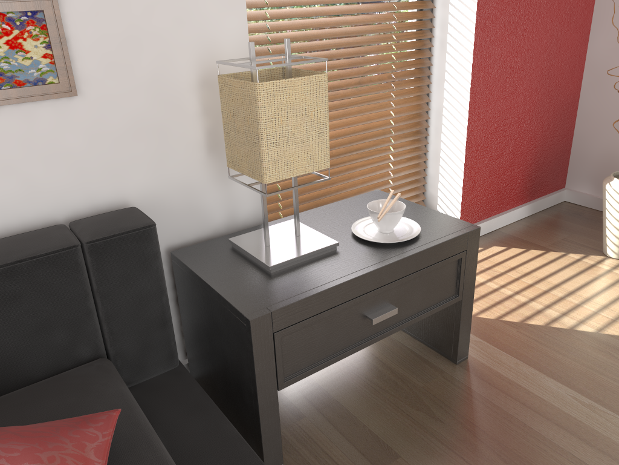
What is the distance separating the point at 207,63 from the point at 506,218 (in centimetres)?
164

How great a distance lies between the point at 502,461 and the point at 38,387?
1019 millimetres

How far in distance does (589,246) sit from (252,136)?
1705 millimetres

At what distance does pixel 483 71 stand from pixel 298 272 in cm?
130

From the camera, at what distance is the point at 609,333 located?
166cm

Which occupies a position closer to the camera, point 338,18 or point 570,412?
point 570,412

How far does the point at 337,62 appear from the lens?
1.87 m

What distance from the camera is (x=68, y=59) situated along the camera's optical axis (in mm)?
1111

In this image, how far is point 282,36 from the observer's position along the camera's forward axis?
171cm

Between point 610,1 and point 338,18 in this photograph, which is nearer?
point 338,18

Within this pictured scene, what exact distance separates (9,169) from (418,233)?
94 centimetres

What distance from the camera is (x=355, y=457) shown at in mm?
1262

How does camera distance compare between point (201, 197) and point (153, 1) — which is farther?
point (201, 197)

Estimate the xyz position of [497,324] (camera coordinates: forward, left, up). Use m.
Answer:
(1.73, -0.61, -0.30)

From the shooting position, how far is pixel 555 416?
135cm

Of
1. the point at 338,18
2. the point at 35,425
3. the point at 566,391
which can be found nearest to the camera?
the point at 35,425

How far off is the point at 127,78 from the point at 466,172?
144 centimetres

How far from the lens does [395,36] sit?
199 centimetres

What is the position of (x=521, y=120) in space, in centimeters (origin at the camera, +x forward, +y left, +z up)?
(230, -91, 48)

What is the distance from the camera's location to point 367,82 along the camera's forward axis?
6.43 feet

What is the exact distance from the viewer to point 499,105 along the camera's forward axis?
2.18 meters

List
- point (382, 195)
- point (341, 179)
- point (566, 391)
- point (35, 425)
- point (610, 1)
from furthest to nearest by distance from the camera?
point (610, 1)
point (341, 179)
point (382, 195)
point (566, 391)
point (35, 425)

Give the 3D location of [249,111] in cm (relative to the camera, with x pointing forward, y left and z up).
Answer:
(111, 12, 25)
